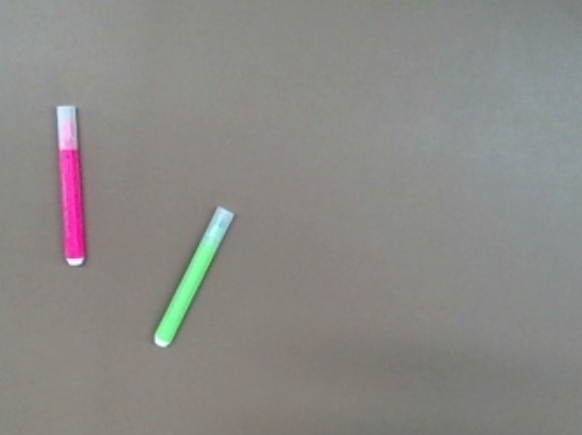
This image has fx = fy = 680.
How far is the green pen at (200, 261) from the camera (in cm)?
59.4
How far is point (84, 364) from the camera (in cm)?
60.8
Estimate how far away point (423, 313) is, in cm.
60.7
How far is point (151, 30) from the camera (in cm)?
55.2
